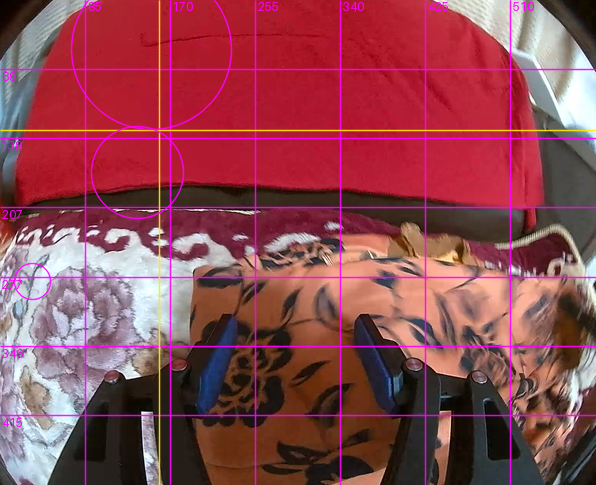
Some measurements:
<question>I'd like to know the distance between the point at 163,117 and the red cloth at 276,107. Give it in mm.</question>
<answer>163 millimeters</answer>
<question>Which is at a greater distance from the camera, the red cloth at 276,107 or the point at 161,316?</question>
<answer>The red cloth at 276,107</answer>
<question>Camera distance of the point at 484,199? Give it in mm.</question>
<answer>326 millimeters</answer>
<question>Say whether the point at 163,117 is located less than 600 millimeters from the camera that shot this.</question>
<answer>Yes</answer>
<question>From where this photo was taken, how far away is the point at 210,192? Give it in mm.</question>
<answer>299 millimeters</answer>
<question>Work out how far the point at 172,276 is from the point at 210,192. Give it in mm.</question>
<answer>139 millimeters</answer>
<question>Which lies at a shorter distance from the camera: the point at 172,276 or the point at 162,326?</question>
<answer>The point at 162,326</answer>
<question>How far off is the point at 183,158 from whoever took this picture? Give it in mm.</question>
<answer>279 millimeters</answer>
